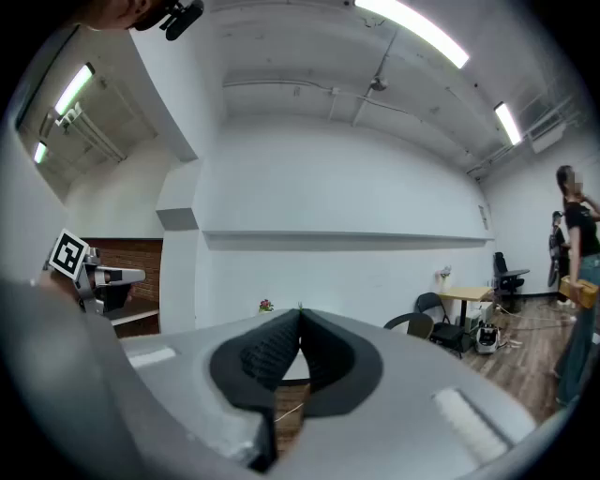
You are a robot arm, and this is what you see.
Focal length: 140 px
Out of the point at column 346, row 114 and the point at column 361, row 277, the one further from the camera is the point at column 346, row 114.
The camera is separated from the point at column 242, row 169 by 4.3 feet.
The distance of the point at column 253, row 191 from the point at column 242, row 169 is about 1.0 feet.
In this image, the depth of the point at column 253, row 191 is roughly 4.1 feet.
